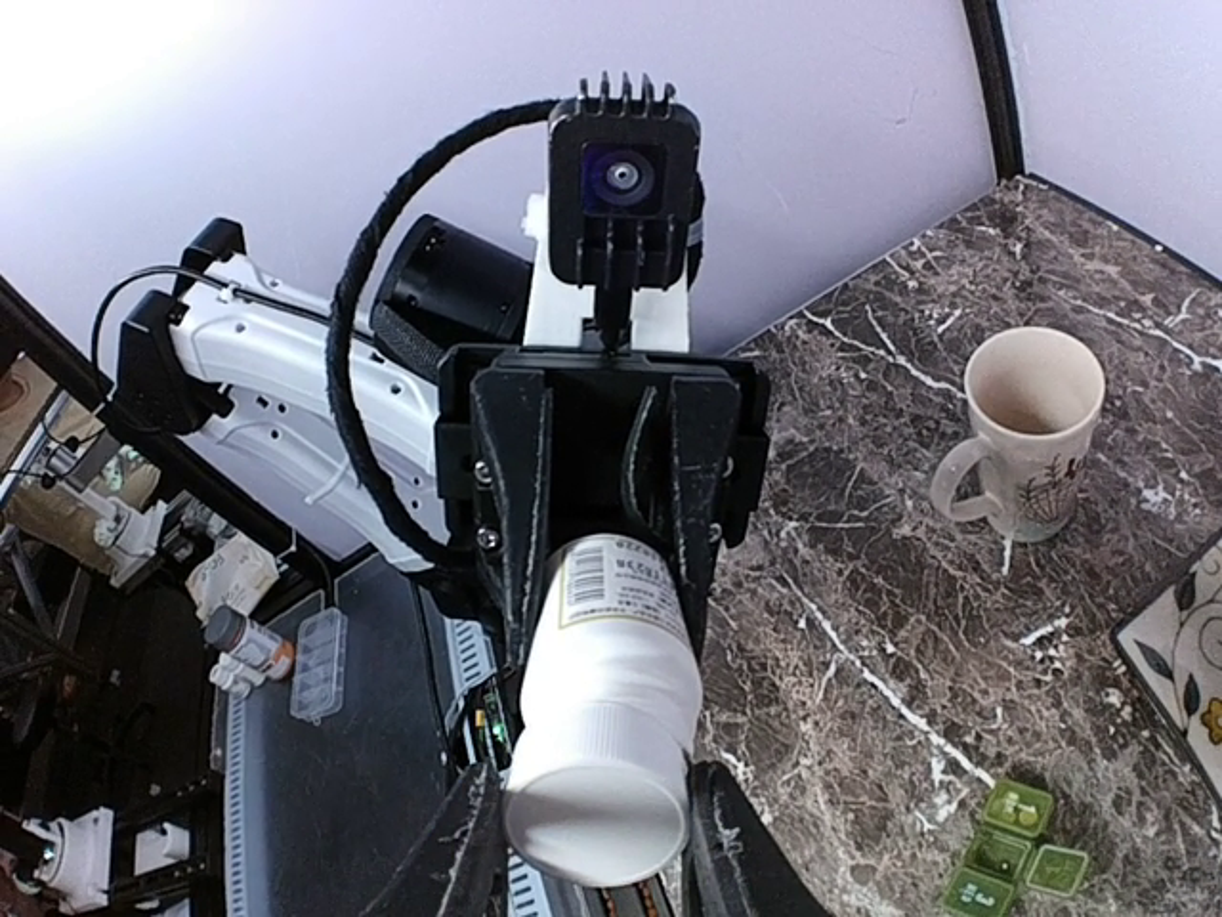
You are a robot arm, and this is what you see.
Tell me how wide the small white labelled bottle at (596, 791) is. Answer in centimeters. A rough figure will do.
3 centimetres
